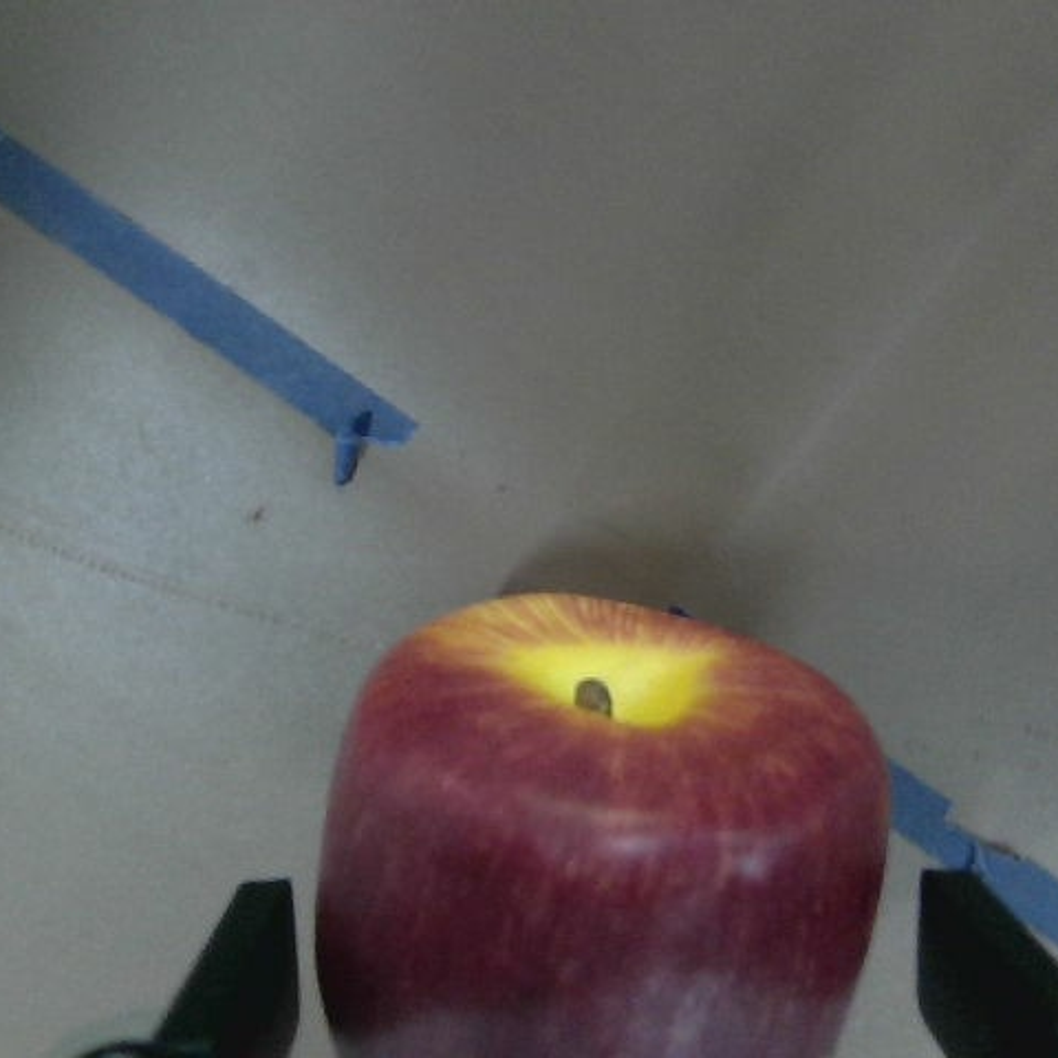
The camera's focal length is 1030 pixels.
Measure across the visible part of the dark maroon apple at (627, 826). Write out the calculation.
Real span: about 6.7 cm
Edges: (327, 826), (887, 826)
Span in the image = 887 - 327 = 560 px
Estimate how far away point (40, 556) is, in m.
0.18
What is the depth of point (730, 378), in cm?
15.9
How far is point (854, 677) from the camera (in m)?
0.17
